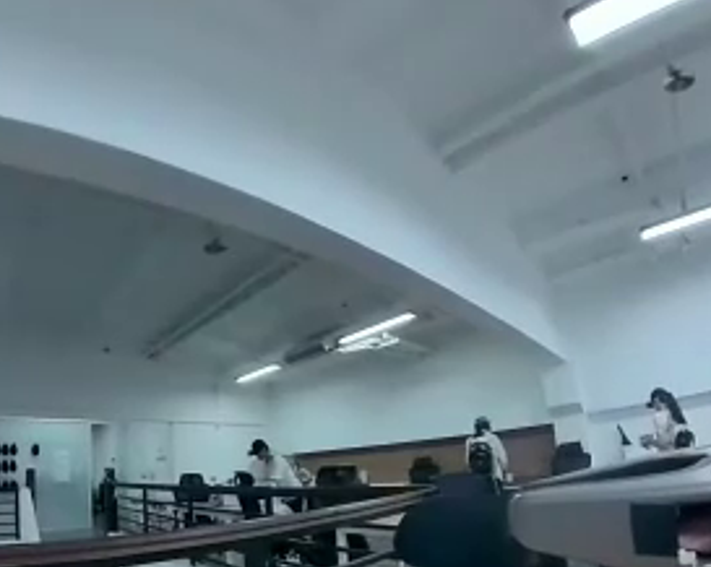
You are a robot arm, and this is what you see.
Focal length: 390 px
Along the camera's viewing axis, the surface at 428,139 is 3318 millimeters out.
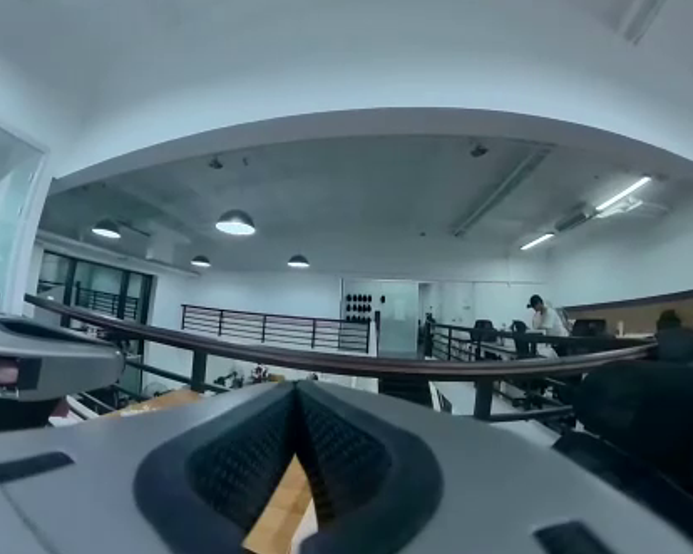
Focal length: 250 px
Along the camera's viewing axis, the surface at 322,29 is 1236 millimeters out.
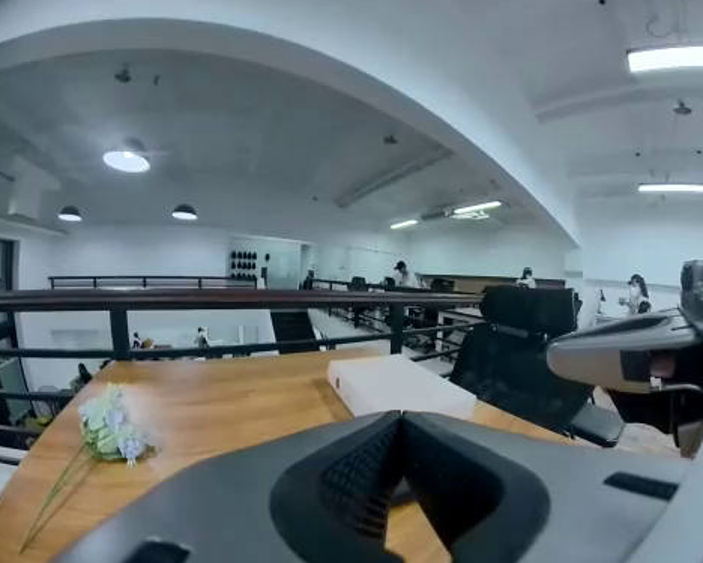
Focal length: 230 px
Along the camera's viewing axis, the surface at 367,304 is 1104 millimeters out.
